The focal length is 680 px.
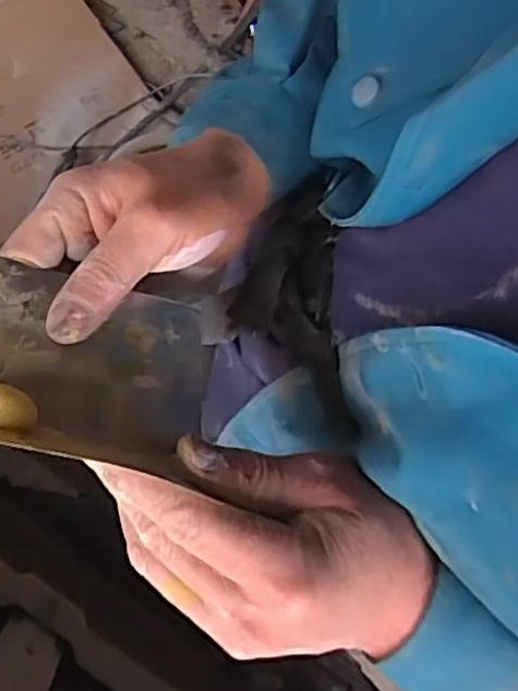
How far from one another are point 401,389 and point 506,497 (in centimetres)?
5.5

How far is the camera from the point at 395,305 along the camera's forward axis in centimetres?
34.4

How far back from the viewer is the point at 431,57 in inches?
11.22

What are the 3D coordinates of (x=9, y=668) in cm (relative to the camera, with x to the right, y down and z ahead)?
(-20.1, 24.1, 59.8)

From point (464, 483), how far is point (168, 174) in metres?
0.179

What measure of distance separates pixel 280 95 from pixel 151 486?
0.215 meters

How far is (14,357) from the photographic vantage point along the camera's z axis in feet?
0.981

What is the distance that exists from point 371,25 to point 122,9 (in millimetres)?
1486

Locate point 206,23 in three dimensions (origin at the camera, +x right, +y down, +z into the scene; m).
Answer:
(-0.130, -0.831, 1.627)

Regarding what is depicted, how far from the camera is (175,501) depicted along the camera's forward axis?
0.302 metres

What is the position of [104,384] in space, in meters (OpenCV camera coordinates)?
(-0.072, 0.015, 0.321)

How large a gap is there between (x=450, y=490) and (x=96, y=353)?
15.6cm

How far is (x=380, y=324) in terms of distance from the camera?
0.355 metres

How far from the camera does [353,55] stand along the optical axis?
31.2 centimetres

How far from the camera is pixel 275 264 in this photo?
39.7cm

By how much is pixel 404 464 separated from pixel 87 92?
1.422m

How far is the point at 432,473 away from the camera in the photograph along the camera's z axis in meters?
0.301

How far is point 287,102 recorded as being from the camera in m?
0.370
